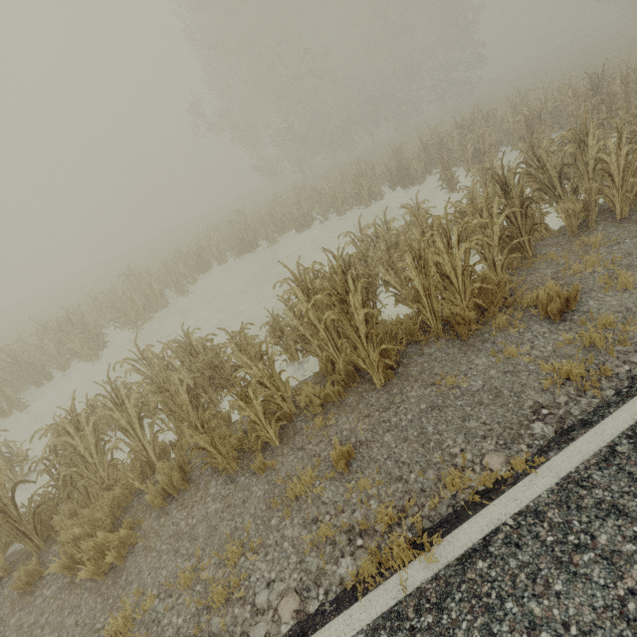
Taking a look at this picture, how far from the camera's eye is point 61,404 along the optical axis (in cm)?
1059

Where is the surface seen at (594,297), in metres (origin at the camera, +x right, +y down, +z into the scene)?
(3.90, -0.30, 4.50)

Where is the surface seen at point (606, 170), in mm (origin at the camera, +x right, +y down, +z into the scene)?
(5064, -2598, 5598)

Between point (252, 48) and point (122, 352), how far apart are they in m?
23.9

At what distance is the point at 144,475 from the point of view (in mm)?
5180

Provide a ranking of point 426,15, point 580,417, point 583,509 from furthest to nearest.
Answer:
point 426,15 > point 580,417 > point 583,509

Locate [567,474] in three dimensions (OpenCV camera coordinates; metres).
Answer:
(2.13, 1.33, 2.72)

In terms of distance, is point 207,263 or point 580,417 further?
point 207,263

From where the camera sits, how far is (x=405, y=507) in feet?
9.95

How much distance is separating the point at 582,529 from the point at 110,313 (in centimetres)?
1581

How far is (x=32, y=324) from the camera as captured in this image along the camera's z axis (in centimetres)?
2231

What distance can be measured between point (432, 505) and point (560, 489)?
108 centimetres

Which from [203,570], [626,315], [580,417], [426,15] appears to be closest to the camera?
[580,417]

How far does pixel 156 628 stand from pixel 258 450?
193 cm

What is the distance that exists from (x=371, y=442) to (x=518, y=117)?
46.2ft

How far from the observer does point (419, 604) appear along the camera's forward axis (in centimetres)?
239

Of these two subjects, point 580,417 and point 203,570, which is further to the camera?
point 203,570

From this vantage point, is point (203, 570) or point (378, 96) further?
point (378, 96)

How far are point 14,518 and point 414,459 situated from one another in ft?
18.2

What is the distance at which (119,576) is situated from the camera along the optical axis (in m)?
3.76

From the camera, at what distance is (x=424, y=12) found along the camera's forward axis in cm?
3216

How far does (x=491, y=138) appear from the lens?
12.8m

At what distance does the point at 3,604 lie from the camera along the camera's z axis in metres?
4.08
